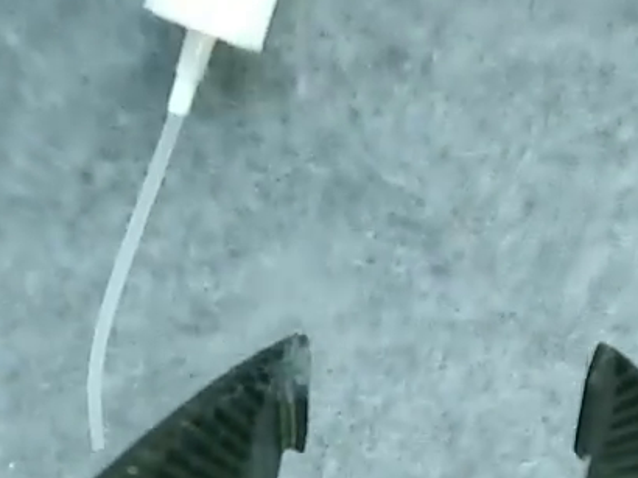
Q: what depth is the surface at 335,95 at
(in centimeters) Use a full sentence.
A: The surface at 335,95 appears at a camera distance of 15.0cm.
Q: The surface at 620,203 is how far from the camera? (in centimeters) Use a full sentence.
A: Looking through the camera, the surface at 620,203 is about 15.3cm away.
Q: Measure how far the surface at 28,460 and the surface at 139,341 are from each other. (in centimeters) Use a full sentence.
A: The estimated distance from the surface at 139,341 to the surface at 28,460 is 4.3cm.
